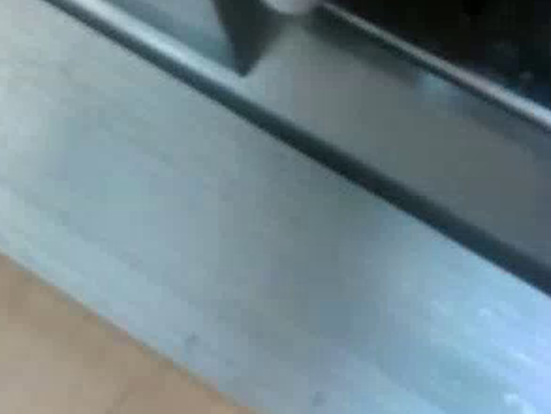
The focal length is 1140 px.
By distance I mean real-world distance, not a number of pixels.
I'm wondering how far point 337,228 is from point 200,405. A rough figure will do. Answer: 7 cm
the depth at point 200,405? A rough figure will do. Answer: 27 cm
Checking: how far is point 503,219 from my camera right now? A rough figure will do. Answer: 23 cm
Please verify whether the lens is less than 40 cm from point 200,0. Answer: yes
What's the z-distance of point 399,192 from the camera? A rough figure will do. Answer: 23 cm
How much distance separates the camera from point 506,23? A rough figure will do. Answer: 23 cm
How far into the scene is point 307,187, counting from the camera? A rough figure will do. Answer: 23 cm
